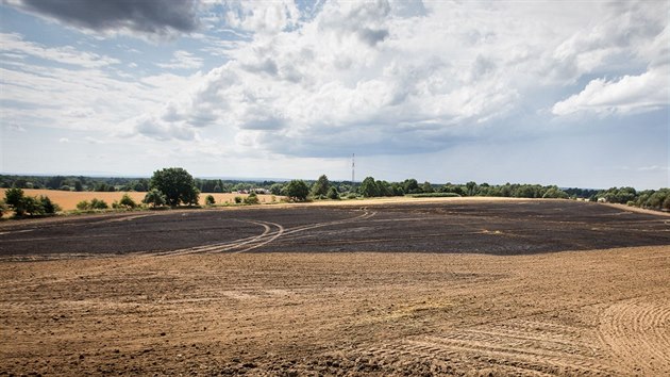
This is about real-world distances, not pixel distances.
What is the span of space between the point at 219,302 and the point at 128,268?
809 cm

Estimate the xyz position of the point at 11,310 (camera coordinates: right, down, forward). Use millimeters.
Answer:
(-9987, 3755, 12344)

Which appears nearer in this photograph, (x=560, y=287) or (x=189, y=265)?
(x=560, y=287)

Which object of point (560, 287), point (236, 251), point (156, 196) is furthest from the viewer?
point (156, 196)

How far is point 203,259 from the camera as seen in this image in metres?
21.7

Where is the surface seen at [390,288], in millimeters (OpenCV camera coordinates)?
(2171, 3866, 15562)

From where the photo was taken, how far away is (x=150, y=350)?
9547 mm

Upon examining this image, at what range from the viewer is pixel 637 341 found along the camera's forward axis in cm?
1064

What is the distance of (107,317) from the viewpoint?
11875mm

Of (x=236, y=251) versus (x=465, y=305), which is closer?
(x=465, y=305)

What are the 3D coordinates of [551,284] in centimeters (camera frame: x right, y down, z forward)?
(885, 393, 1636)

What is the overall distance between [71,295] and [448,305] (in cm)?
1311

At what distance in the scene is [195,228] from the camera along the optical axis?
36250mm

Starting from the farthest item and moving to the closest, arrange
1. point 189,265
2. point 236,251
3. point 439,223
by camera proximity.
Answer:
1. point 439,223
2. point 236,251
3. point 189,265

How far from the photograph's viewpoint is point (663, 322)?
12133 millimetres

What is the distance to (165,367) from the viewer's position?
28.6ft

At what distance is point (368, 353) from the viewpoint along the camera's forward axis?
950 cm

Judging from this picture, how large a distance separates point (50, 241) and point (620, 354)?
3262cm

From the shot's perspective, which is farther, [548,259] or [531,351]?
[548,259]

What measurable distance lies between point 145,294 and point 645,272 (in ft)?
73.4

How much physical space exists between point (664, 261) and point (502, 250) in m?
8.36

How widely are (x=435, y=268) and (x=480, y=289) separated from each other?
3.83 m

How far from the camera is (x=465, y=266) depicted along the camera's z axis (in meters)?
19.8
